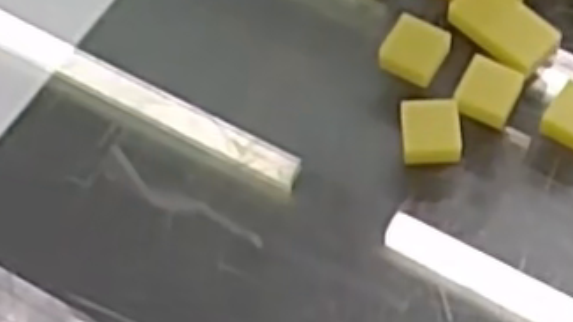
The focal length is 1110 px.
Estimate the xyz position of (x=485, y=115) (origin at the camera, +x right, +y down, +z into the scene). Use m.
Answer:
(0.037, -0.009, 0.203)

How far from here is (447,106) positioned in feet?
0.663

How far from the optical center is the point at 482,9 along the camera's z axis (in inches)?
8.37

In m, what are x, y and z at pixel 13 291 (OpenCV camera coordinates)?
(-0.586, 0.284, 2.491)

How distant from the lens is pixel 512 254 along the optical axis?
105.8 cm

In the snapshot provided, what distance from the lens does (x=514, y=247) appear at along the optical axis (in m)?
1.058

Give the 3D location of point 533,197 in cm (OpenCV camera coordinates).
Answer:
(23.7, 3.5, 104.8)

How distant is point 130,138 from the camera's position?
3.196ft

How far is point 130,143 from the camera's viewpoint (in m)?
0.978

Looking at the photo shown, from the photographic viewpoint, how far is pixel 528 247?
1056 millimetres

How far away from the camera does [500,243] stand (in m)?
1.059

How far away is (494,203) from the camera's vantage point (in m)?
1.059
